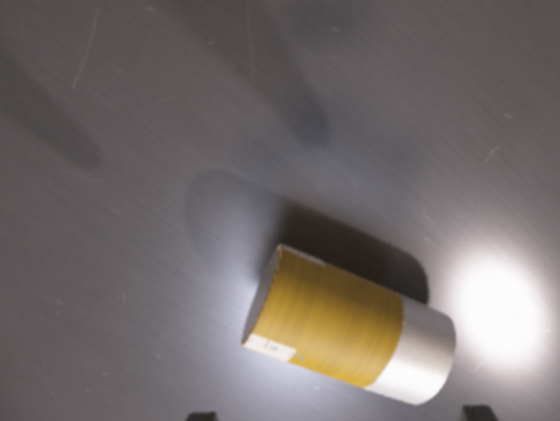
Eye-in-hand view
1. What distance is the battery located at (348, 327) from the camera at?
The range from the camera to the battery located at (348, 327) is 11.7 cm.
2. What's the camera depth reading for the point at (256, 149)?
Seen from the camera, the point at (256, 149) lies at a depth of 13.0 cm.
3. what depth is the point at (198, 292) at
The depth at the point at (198, 292) is 15.3 cm.
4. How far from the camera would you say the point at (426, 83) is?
The point at (426, 83) has a depth from the camera of 11.7 cm.
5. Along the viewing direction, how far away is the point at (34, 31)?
The distance between the lens and the point at (34, 31) is 12.0 cm.
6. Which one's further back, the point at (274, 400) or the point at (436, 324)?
Measured from the camera, the farther of the point at (274, 400) and the point at (436, 324) is the point at (274, 400).
